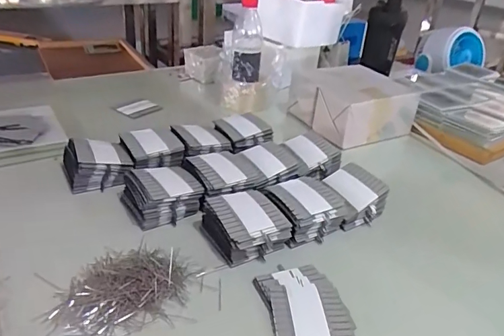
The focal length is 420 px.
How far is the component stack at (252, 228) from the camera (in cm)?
55.1
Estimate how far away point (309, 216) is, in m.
0.58
